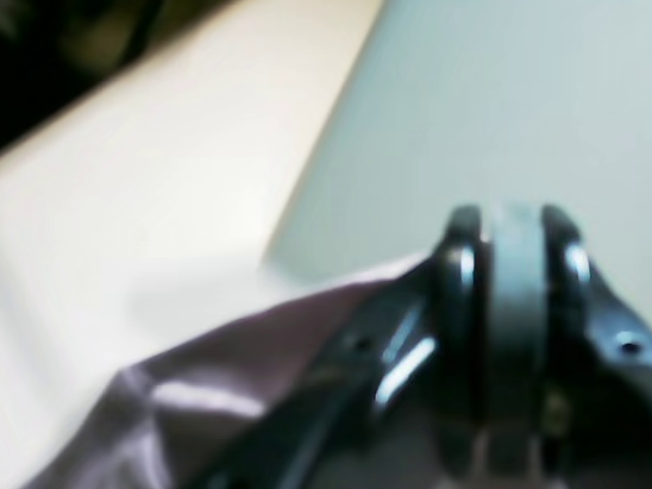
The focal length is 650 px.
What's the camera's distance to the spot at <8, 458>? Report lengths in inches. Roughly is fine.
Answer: 18 in
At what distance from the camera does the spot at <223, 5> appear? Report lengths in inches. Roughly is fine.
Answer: 39 in
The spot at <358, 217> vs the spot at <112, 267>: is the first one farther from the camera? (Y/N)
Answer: N
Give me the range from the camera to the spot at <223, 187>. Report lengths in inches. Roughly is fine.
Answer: 28 in
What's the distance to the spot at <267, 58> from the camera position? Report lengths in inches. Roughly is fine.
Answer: 37 in
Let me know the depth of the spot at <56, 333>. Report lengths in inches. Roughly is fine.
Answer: 21 in
